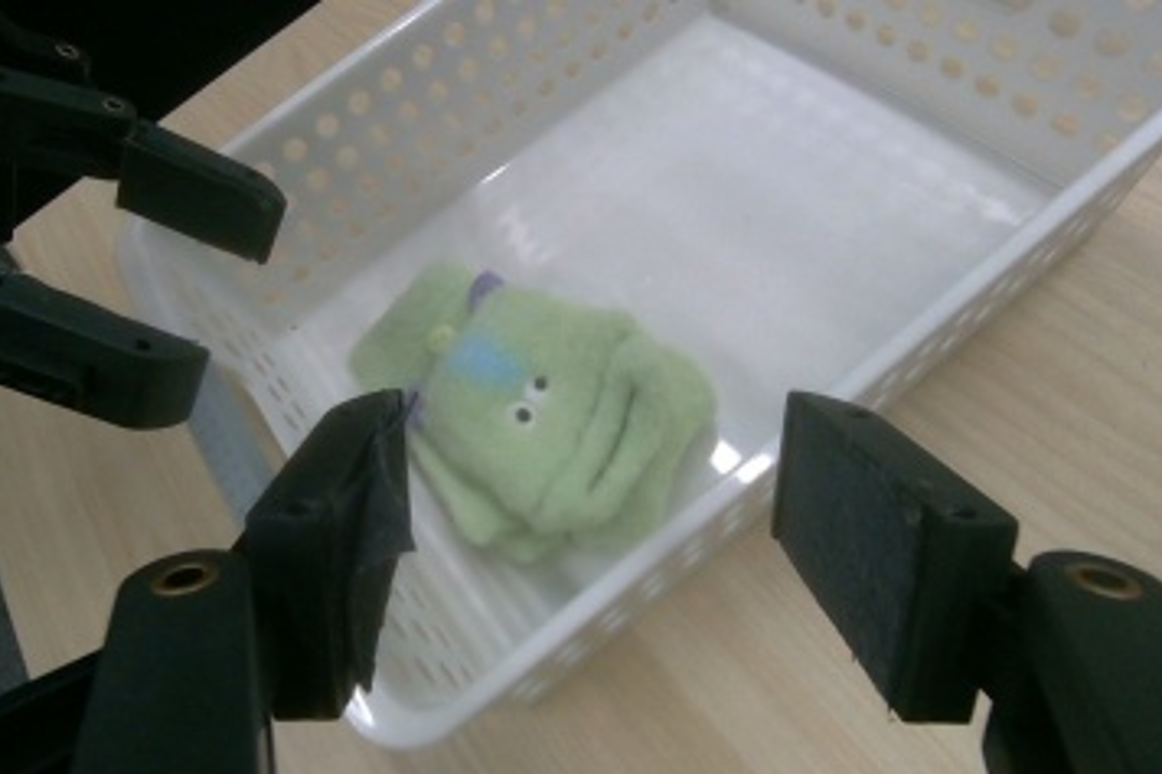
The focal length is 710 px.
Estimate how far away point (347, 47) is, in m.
0.392
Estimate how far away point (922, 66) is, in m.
0.265
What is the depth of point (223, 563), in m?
0.068
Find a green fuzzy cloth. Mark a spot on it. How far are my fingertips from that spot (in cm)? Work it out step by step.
Where the fingertips would meet: at (583, 433), depth ~ 11.2 cm
Green fuzzy cloth: at (566, 409), depth ~ 21.4 cm
Forward = object depth - fingertip depth = 21.4 - 11.2 = 10.2 cm
Right of the fingertips ~ 0.3 cm
Down from the fingertips ~ -0.1 cm
Total distance = sqrt(forward**2 + right**2 + down**2) = sqrt(10.2**2 + 0.3**2 + (-0.1)**2) = 10.2 cm
